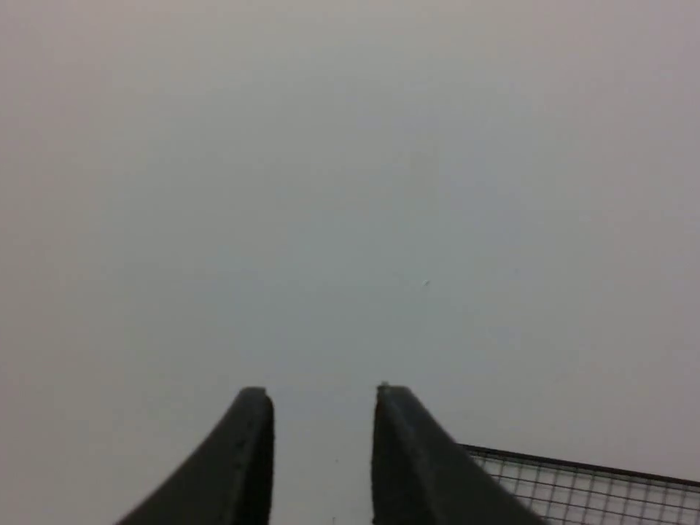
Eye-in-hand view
Which is further off, the spot at pixel (490, 93) or the spot at pixel (223, 440)? -> The spot at pixel (490, 93).
Depth to the spot at pixel (561, 289), please. Round it. Spell it out. -> Forty-six centimetres.
Give me the direct distance from the spot at pixel (34, 431) to the spot at pixel (590, 36). Round it. Spell it out. -> Forty-six centimetres.
Tell me the distance from the camera to the spot at pixel (445, 212). Round it. Spell it out. -> Forty-five centimetres.
At what distance from the camera does the spot at pixel (590, 36) appear? Round it. Spell it out. -> Forty-four centimetres.
what depth is the spot at pixel (34, 431) at
Round it. Spell it out. -> Forty-five centimetres.
